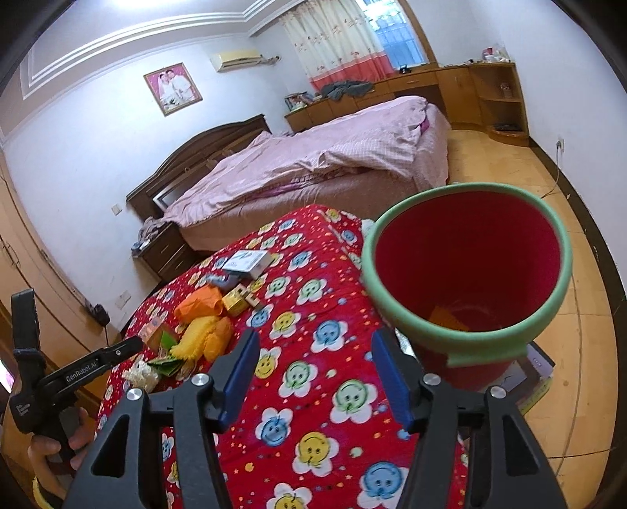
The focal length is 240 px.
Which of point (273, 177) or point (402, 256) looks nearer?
point (402, 256)

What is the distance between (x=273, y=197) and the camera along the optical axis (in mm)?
1079

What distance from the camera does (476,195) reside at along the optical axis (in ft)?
0.886

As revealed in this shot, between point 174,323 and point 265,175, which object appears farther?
point 265,175

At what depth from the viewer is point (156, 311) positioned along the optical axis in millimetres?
467

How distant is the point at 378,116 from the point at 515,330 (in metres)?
1.613

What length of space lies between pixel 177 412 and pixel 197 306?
0.984 ft

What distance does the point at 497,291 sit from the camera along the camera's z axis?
332 mm

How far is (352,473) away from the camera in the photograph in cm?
12.2

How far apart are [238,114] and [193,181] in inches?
47.52

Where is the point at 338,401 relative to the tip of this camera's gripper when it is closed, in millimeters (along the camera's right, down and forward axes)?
(18, 66, 43)

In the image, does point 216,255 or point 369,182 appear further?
point 369,182

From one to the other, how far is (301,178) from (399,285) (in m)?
0.786

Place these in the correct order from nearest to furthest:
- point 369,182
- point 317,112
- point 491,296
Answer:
point 491,296, point 369,182, point 317,112

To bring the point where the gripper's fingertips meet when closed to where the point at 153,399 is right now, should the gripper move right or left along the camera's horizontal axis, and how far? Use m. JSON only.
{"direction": "left", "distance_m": 0.060}

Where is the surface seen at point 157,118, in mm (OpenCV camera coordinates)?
(-1649, -1623, 1739)

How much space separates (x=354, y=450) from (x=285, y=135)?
3.660 meters

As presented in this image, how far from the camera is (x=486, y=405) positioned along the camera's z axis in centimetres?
5.7

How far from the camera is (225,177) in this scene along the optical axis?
1943 mm

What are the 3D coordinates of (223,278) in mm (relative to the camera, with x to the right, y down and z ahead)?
(-166, 13, 419)

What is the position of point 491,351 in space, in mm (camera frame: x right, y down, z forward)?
(142, 63, 146)

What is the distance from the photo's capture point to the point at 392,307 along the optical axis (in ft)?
0.676

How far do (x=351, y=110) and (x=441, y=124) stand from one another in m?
1.703

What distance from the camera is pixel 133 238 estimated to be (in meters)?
1.773

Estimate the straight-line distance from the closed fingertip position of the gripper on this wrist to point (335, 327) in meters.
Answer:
0.106

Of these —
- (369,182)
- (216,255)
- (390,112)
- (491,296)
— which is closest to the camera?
(491,296)

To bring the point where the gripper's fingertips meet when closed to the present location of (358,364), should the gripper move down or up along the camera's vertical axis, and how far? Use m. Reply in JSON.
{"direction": "down", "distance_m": 0.041}
